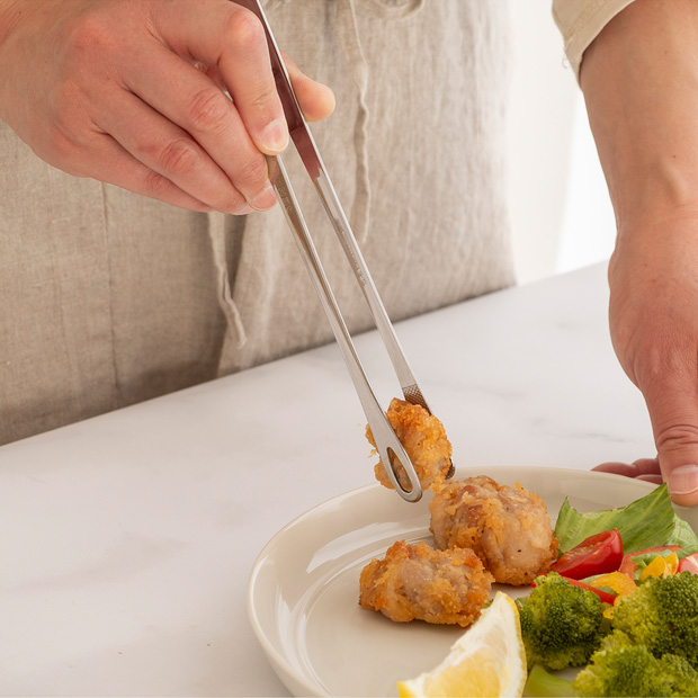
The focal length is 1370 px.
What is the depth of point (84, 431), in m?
0.774
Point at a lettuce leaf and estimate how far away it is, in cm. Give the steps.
Location: (629, 524)
Edge pixels: (555, 525), (687, 524)
Size in the image = √((687 - 555)² + (525 - 524)²) = 132 px
Actual size ≈ 5.7 cm
Distance from the camera = focal length × actual size / size in the image = 1370 × 5.7 / 132 = 59.2 cm
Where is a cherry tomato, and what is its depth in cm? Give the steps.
Location: (591, 556)
Edge pixels: (551, 571), (622, 543)
Size in the image = √((622 - 551)² + (571 - 543)²) = 76 px
Actual size ≈ 3.2 cm
Distance from the camera = focal length × actual size / size in the image = 1370 × 3.2 / 76 = 57.7 cm
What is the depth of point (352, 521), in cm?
62.3
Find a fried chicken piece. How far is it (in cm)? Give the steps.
Location: (426, 584)
Edge pixels: (360, 581), (490, 588)
Size in the image = √((490 - 360)² + (588 - 581)²) = 130 px
Actual size ≈ 5.3 cm
Distance from the camera = focal length × actual size / size in the image = 1370 × 5.3 / 130 = 55.9 cm
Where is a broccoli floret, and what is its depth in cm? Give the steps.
Location: (560, 623)
Edge pixels: (552, 572), (566, 665)
Size in the image = √((566 - 552)² + (665 - 572)²) = 94 px
Actual size ≈ 3.6 cm
Distance from the camera = focal length × actual size / size in the image = 1370 × 3.6 / 94 = 52.5 cm
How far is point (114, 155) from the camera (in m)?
0.622
